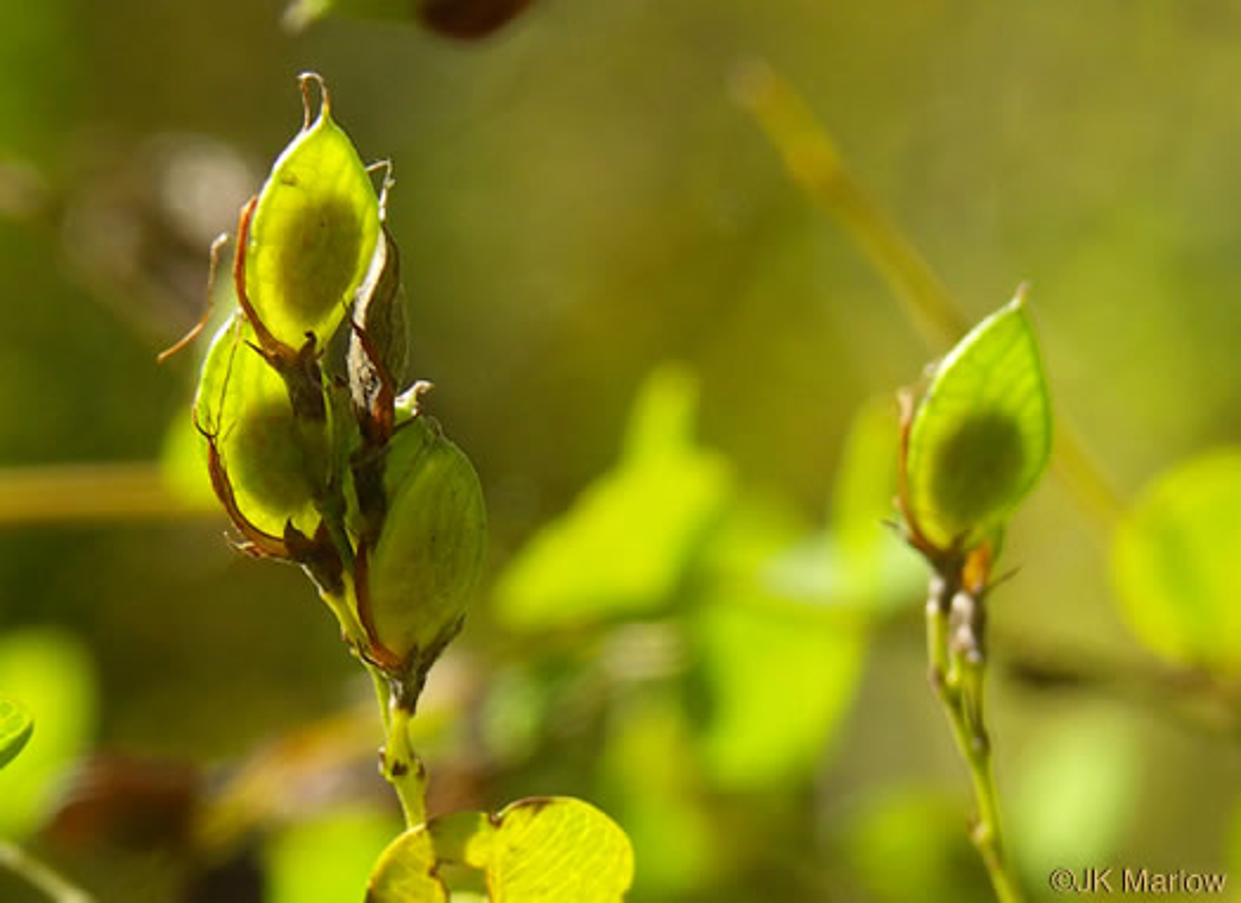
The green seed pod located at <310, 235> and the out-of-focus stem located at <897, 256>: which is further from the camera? out-of-focus stem
